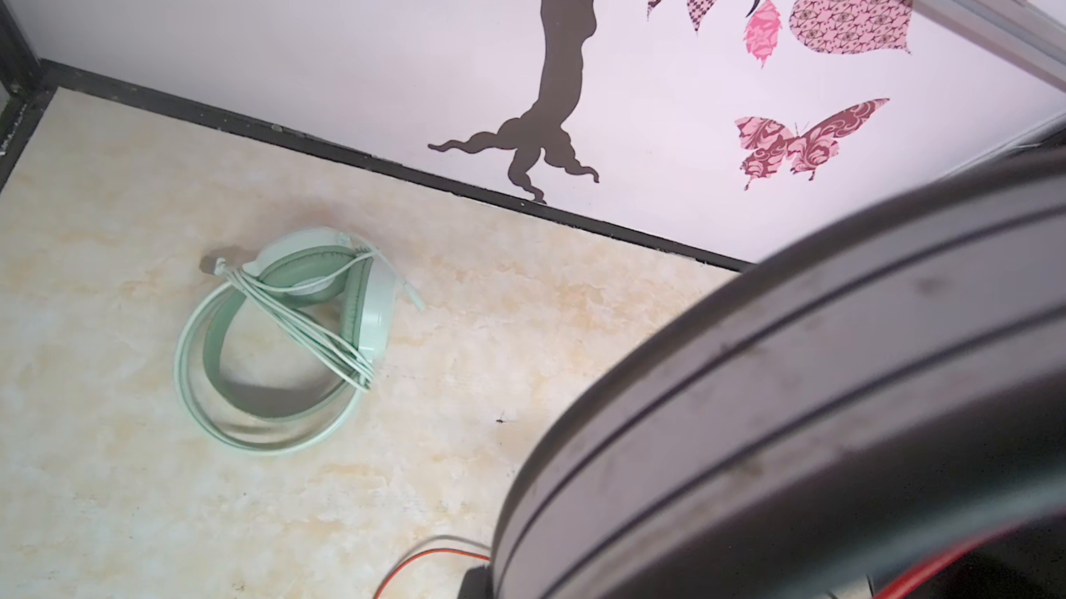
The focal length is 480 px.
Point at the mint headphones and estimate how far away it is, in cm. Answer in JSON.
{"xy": [316, 265], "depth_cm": 46.2}
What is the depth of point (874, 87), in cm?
57.6
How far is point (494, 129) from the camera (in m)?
0.64
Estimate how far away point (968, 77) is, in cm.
55.7
